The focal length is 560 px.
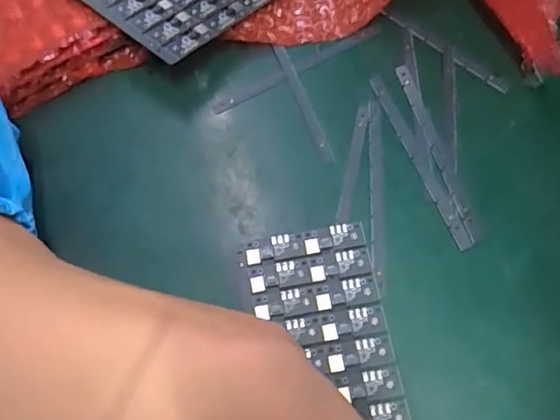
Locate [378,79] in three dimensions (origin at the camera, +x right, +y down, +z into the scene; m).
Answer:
(0.047, -0.063, 0.267)

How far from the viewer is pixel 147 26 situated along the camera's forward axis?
0.260 meters

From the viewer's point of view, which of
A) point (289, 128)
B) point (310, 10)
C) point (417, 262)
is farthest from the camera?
point (310, 10)

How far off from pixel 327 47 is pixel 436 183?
9.1 cm

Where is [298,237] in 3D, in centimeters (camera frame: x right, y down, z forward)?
(0.8, 1.2, 23.6)

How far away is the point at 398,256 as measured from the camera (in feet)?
0.761

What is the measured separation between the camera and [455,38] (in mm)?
278

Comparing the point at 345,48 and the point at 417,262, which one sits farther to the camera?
the point at 345,48

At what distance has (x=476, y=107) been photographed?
0.860 feet

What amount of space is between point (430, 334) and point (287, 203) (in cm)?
8.0

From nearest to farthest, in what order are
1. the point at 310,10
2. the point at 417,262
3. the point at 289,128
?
the point at 417,262
the point at 289,128
the point at 310,10

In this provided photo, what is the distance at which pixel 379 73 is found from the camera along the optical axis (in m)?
0.268

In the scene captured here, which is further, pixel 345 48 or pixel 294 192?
pixel 345 48

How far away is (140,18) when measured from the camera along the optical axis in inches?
10.28

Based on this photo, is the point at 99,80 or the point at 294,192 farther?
the point at 99,80

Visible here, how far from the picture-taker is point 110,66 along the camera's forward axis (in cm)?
28.1

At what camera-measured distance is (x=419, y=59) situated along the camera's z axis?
0.273 metres

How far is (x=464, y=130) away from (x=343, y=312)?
0.103 m

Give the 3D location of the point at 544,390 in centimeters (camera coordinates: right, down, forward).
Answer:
(9.7, 6.6, 20.6)

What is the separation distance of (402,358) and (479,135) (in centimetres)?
10.9

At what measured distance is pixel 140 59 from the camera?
277mm

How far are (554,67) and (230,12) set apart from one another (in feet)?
0.494

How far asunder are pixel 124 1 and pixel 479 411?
237mm
